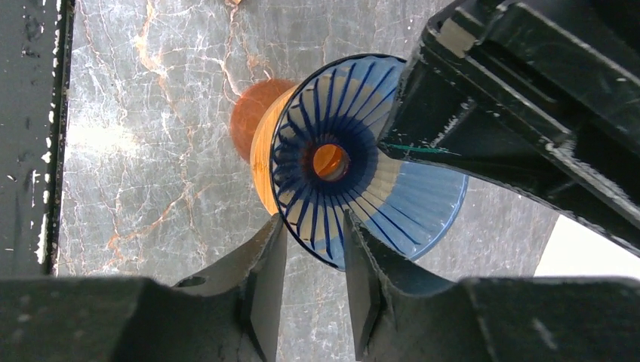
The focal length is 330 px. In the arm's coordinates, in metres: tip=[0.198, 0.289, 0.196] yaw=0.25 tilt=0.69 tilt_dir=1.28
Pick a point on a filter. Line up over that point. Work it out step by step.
Filter: pixel (334, 175)
Spot straight below the gripper: (293, 197)
Offset right in the image ~ 0.033 m
Offset up in the image ~ 0.004 m
Image right, in the arm's axes = (cos(yaw), sin(yaw)) = (cos(0.25), sin(0.25)) = (0.969, 0.247)
Image up, in the arm's axes = (-sin(yaw), cos(yaw)) = (-0.247, 0.969)
Move = offset right * image right + offset up * image up = 0.033 * (0.969, 0.247) + 0.004 * (-0.247, 0.969) = (0.031, 0.012) m
Goal = tip + move = (0.198, 0.289) + (0.031, 0.012) = (0.229, 0.301) m
Length of the move = sqrt(0.031**2 + 0.012**2) = 0.033 m
Lined up before moving (within 0.02 m)? 0.033 >= 0.02, so no
